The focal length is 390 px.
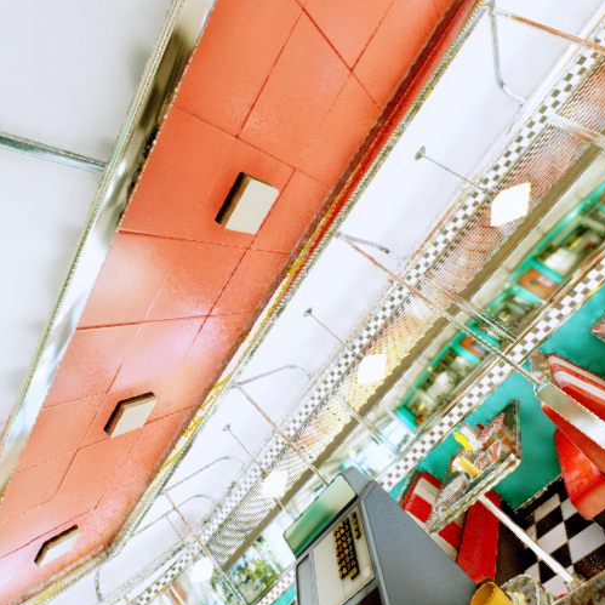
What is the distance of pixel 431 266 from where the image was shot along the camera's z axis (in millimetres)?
4812

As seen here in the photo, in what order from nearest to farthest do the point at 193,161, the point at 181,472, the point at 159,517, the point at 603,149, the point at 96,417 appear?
the point at 193,161 → the point at 96,417 → the point at 603,149 → the point at 181,472 → the point at 159,517

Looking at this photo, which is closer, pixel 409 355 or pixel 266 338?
pixel 266 338

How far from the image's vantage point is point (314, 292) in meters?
4.27

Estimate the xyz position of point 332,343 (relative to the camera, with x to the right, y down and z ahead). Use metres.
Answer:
(0.39, 0.57, 5.35)

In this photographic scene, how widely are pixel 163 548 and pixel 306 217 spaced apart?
19.7 ft

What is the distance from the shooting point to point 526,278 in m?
4.44

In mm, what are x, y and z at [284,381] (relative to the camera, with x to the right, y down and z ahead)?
(-280, 1133, 5547)

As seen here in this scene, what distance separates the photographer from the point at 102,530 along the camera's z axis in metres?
4.56

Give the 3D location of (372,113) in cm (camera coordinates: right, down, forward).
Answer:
(52, -143, 301)

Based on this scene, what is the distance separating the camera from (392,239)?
4.81 meters

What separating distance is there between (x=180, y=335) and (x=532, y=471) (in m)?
4.08

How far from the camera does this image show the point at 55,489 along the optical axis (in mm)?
3093

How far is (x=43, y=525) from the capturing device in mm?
3356

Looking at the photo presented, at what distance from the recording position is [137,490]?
4.54 metres

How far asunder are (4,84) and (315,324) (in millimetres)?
4195

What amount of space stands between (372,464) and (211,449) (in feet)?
7.28

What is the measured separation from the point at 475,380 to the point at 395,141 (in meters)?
2.95

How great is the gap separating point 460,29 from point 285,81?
4.96 feet

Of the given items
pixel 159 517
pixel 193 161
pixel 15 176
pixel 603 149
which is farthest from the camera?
pixel 159 517

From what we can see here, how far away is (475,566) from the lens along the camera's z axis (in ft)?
10.8

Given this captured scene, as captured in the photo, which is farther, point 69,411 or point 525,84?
point 525,84

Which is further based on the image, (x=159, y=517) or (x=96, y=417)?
(x=159, y=517)
